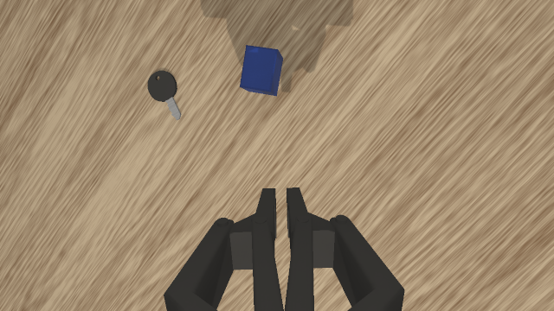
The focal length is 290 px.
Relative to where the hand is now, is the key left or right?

Left!

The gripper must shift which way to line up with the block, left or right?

Easy: left.

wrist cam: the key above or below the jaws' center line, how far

Go 1.7 in up.

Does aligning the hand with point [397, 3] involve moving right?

Yes

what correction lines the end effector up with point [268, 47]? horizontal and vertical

0.4 in left and 3.0 in up, then it's aligned.

